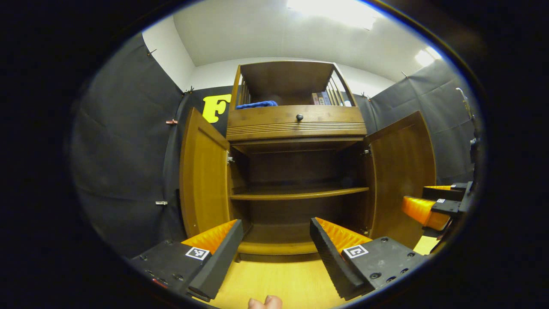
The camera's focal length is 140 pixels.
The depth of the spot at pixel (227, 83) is 1546 millimetres.
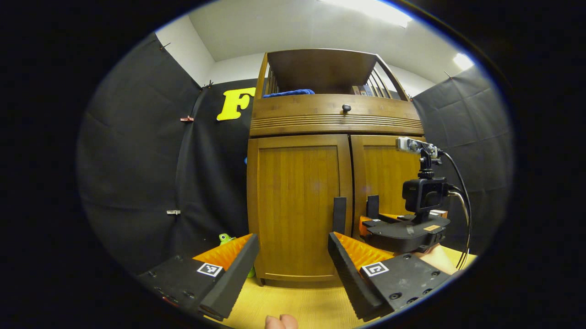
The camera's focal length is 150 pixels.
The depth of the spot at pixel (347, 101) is 394 millimetres.
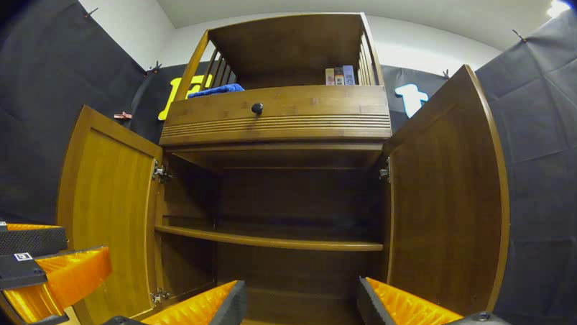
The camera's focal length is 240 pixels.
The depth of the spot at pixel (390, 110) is 1084 millimetres.
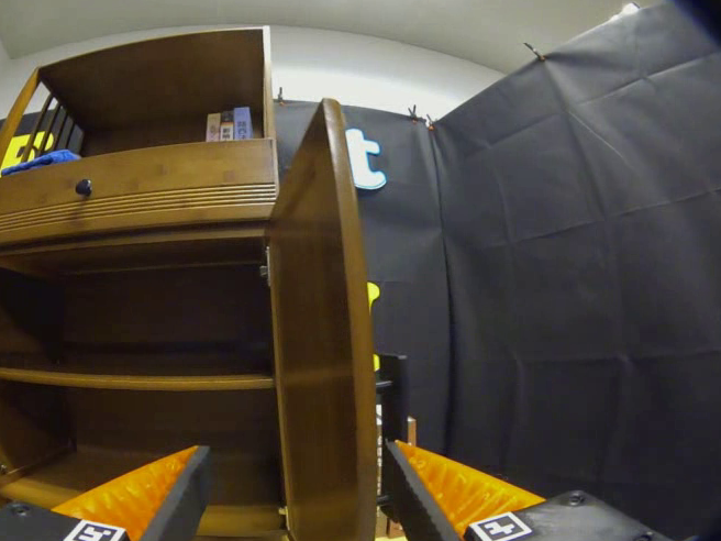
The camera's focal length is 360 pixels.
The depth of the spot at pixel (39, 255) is 393 millimetres.
